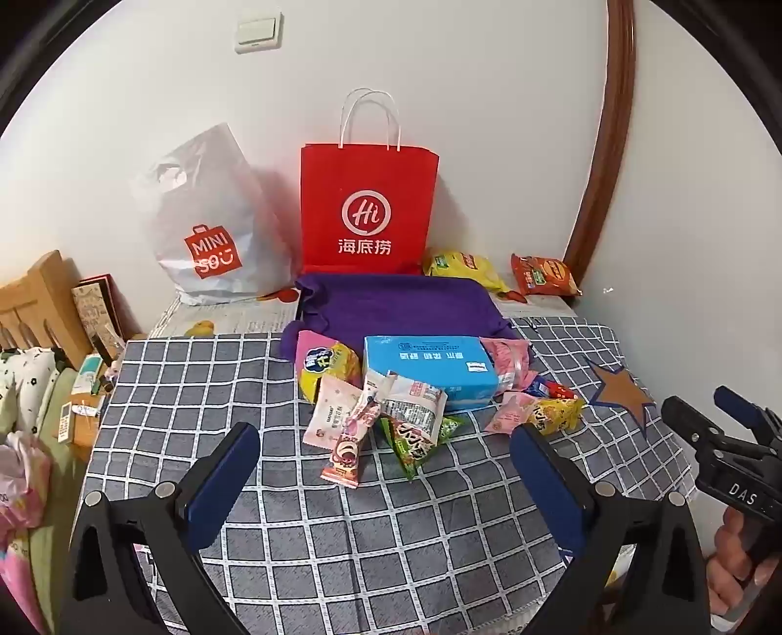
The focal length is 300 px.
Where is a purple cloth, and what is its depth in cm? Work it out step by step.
Location: (346, 307)
Edge pixels: (300, 317), (495, 306)
Size in the image = sqrt((495 - 300)**2 + (317 - 306)**2) = 195 px
Actual size ~ 34.2 cm
Distance from the camera = focal length * actual size / size in the image = 300 * 34.2 / 195 = 52.6 cm
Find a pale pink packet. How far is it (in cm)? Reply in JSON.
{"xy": [517, 406], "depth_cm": 34.6}
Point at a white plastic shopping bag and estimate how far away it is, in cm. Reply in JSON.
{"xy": [210, 225], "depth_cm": 40.3}
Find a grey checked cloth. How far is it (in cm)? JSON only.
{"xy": [454, 550], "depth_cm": 23.0}
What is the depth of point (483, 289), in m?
0.567
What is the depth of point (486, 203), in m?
0.610
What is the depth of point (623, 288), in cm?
55.9
